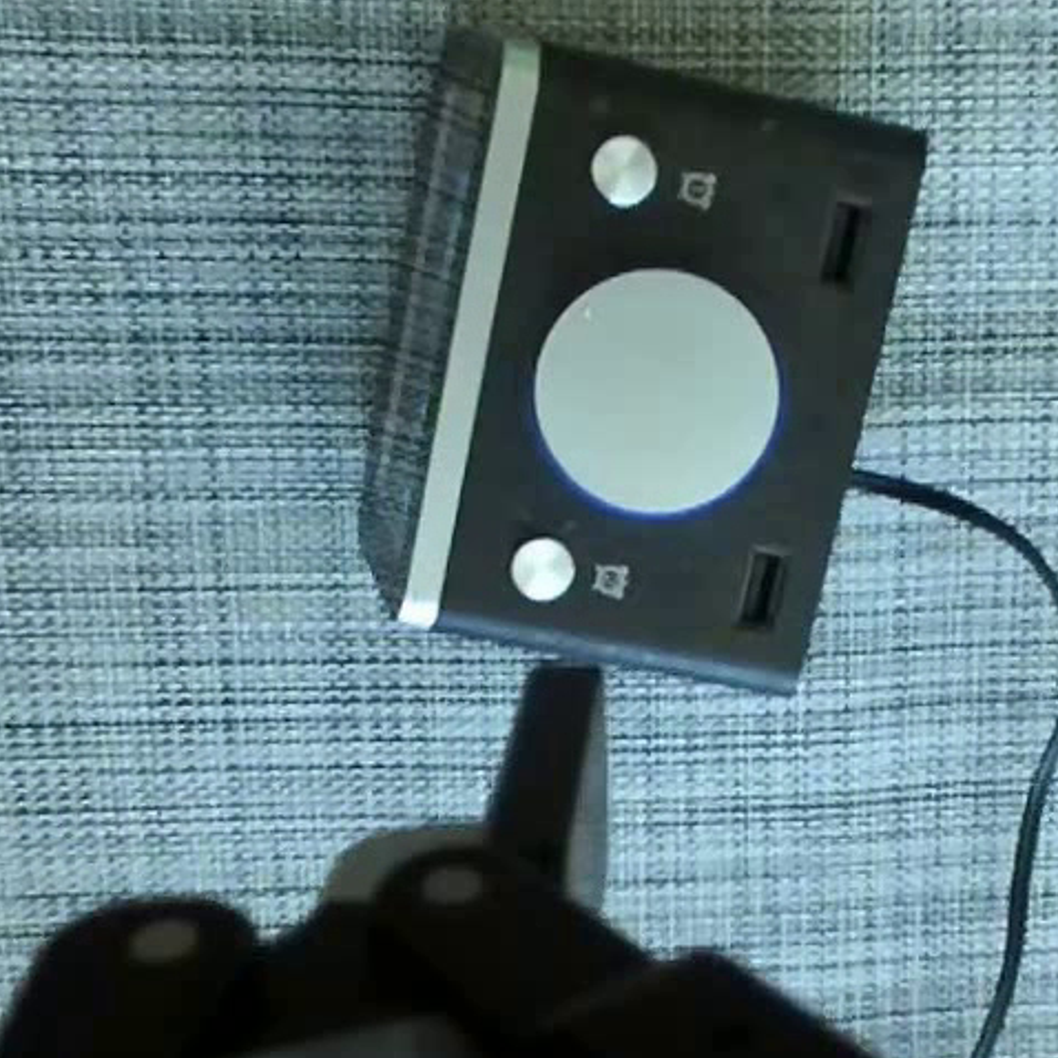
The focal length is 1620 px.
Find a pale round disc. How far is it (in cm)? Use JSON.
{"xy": [656, 392], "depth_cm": 26.2}
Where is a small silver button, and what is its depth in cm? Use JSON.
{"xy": [625, 171], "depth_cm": 25.6}
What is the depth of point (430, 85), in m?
0.311
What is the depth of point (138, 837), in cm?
34.4
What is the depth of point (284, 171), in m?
0.313
